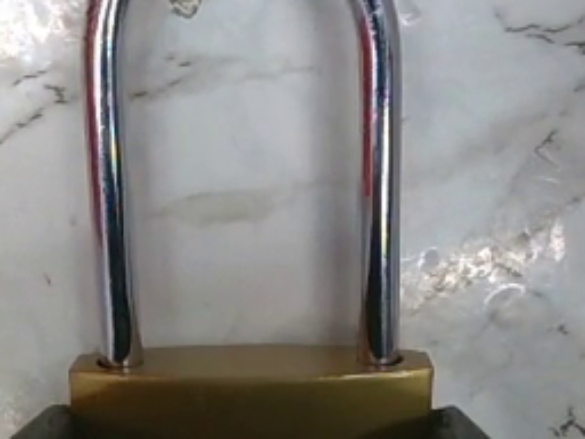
Of the surface at (574, 389) and the surface at (234, 382), the shallower in depth is the surface at (234, 382).
The depth at the surface at (421, 417) is 13.5 cm.
Straight-line distance, the surface at (421, 417) to the surface at (567, 152): 5.1 cm.
The range from the camera to the surface at (167, 37) is 14.2 cm.
The real-world distance between the surface at (574, 389) and the surface at (302, 389) is approximately 5.6 cm.
The surface at (302, 389) lies at roughly 13.2 cm from the camera.
The depth at the surface at (567, 152) is 15.1 cm.
The actual distance between the surface at (234, 382) and the surface at (167, 37) is close to 5.4 cm.
